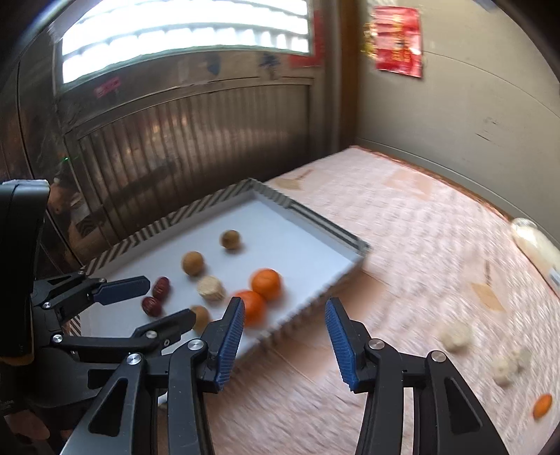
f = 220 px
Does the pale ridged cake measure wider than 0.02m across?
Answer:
Yes.
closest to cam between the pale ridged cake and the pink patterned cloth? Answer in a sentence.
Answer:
The pale ridged cake is closer to the camera.
